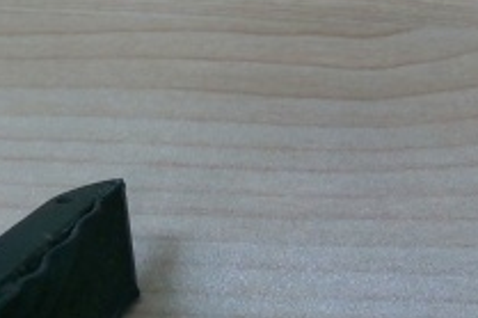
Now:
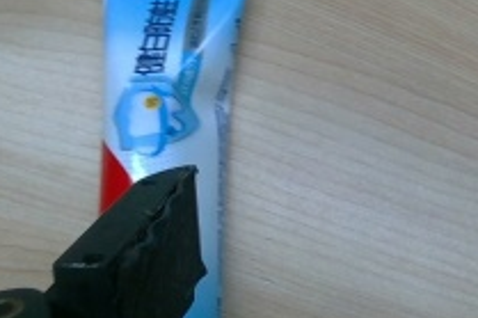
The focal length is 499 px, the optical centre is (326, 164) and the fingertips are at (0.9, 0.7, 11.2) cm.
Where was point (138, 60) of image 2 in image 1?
out of view
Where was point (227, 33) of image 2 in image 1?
out of view
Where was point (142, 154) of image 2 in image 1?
out of view
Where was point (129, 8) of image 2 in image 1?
out of view
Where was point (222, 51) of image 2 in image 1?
out of view
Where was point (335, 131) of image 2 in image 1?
[119, 128]
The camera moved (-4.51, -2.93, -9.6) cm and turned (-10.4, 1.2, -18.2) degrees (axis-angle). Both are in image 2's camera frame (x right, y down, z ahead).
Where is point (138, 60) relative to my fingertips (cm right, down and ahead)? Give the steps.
Same point in image 1: out of view, so can't triangulate
Depth by eye ≈ 17.5 cm
Right of the camera = (x - centre x) × depth / focal length = (138 - 326) × 17.5 / 499 = -6.6 cm
Down from the camera = (y - centre y) × depth / focal length = (60 - 164) × 17.5 / 499 = -3.6 cm
From the fingertips = (right, down, depth) - fingertips = (-6.6, -3.6, 17.5) - (0.9, 0.7, 11.2) = (-7.5, -4.3, 6.3) cm
Would closing now pinch that exact spot? no
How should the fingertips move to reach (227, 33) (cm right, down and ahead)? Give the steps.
Same point in image 1: out of view, so can't triangulate
Depth by eye ≈ 19.2 cm
Right of the camera = (x - centre x) × depth / focal length = (227 - 326) × 19.2 / 499 = -3.8 cm
Down from the camera = (y - centre y) × depth / focal length = (33 - 164) × 19.2 / 499 = -5.0 cm
From the fingertips = (right, down, depth) - fingertips = (-3.8, -5.0, 19.2) - (0.9, 0.7, 11.2) = (-4.7, -5.7, 8.0) cm
Would closing now pinch that exact spot? no
